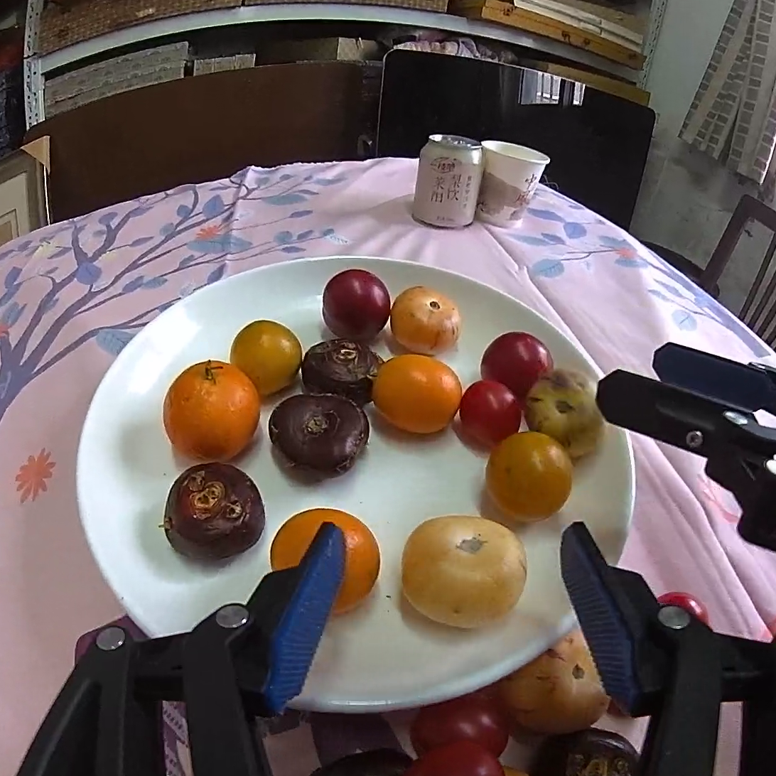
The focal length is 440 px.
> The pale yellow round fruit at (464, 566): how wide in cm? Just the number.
4.2
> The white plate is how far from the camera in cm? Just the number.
13.7
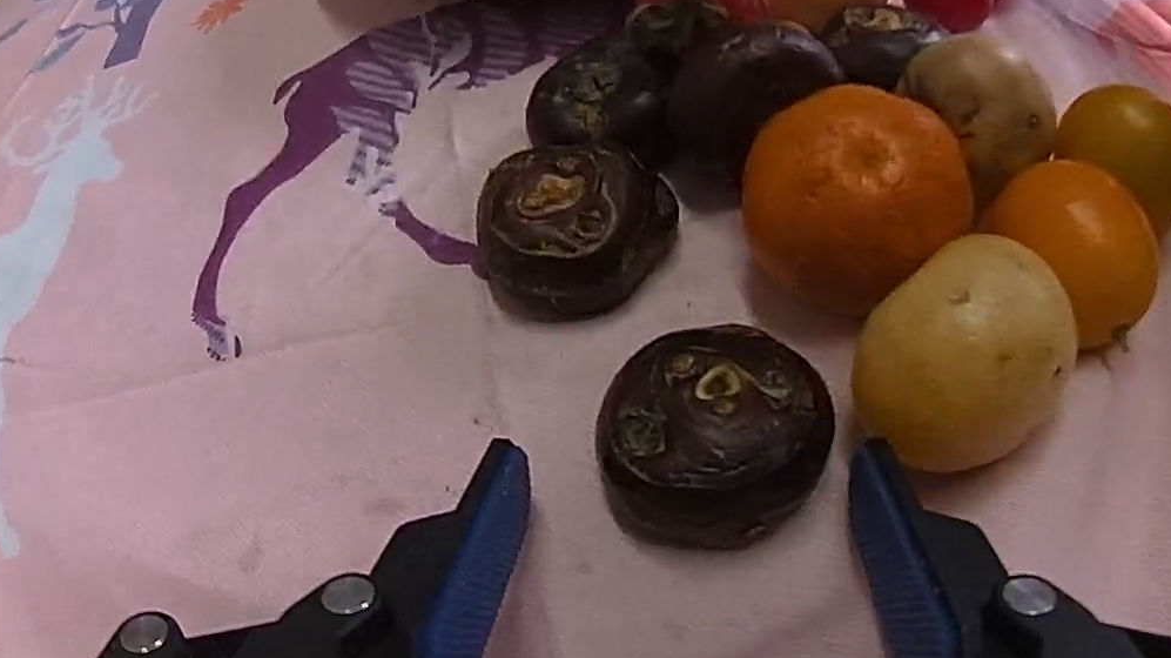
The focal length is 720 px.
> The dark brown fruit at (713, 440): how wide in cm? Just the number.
4.0
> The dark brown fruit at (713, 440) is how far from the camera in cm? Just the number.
11.5
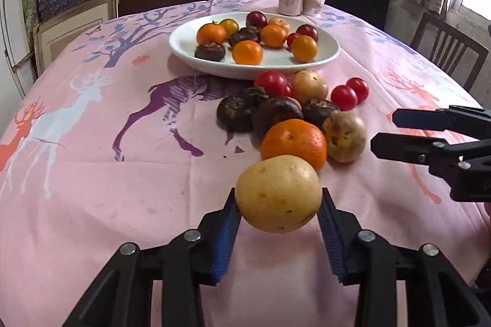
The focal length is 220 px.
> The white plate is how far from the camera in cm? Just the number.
29.8
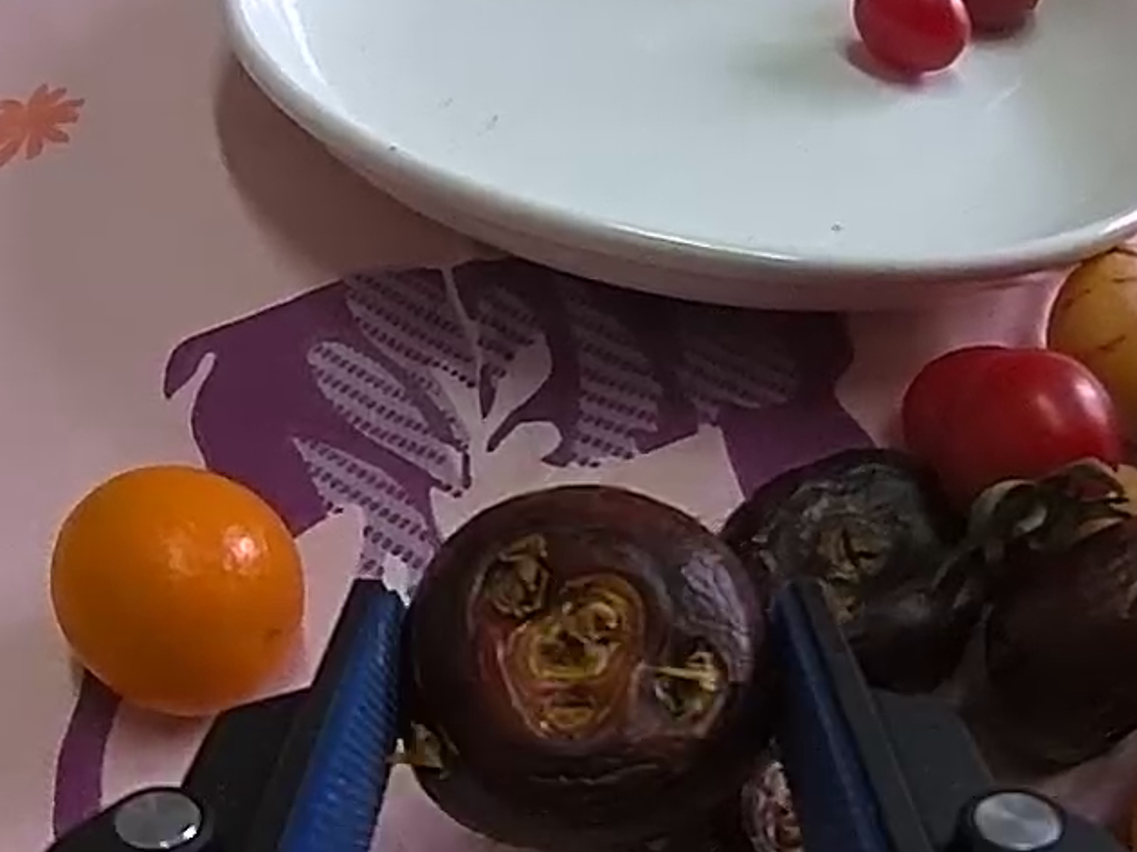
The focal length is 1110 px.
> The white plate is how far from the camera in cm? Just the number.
26.9
